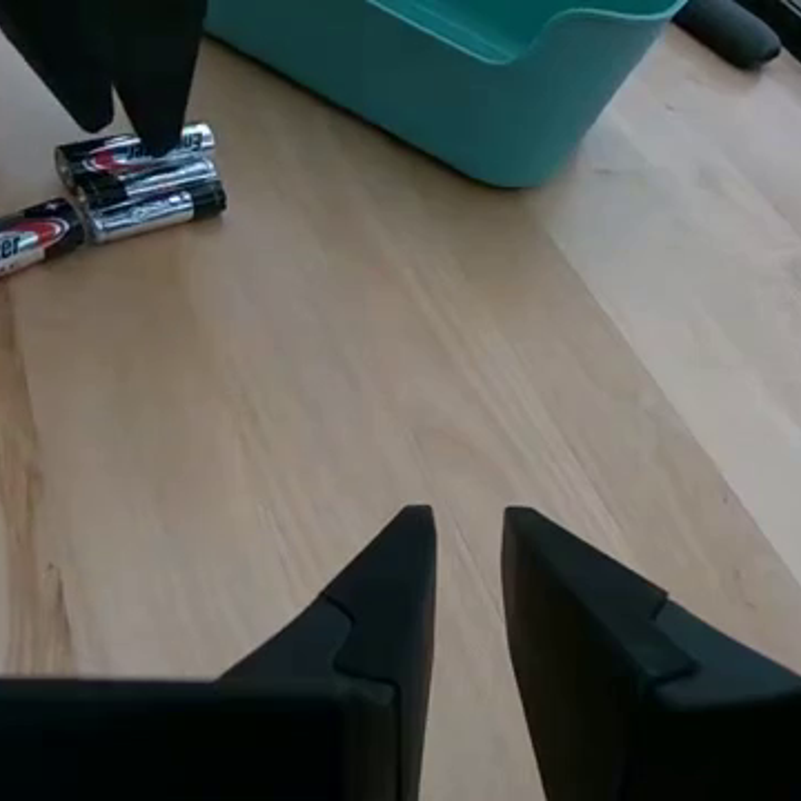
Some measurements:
[request] tool tip to the teal bin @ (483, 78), distance please
Use inches. Just the number.
[reply] 7.4
